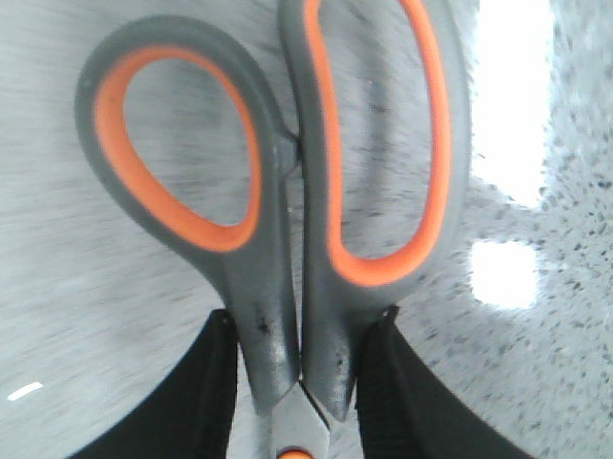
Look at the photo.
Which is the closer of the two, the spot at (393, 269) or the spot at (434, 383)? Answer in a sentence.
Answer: Comparing the spot at (393, 269) and the spot at (434, 383), the smaller distance from the camera belongs to the spot at (434, 383).
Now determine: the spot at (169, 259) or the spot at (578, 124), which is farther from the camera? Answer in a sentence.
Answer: Between the spot at (169, 259) and the spot at (578, 124), the more distant from the lens is the spot at (169, 259).
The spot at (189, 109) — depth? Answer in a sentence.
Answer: Along the camera's viewing axis, the spot at (189, 109) is 173 millimeters out.
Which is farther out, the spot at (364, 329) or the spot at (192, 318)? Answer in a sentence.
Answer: Of the spot at (364, 329) and the spot at (192, 318), the one sitting further away is the spot at (192, 318).
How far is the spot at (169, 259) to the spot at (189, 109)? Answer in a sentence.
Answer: The vector from the spot at (169, 259) to the spot at (189, 109) has a length of 57 millimeters.
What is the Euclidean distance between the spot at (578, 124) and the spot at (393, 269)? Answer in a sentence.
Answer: The straight-line distance between the spot at (578, 124) and the spot at (393, 269) is 89 millimeters.
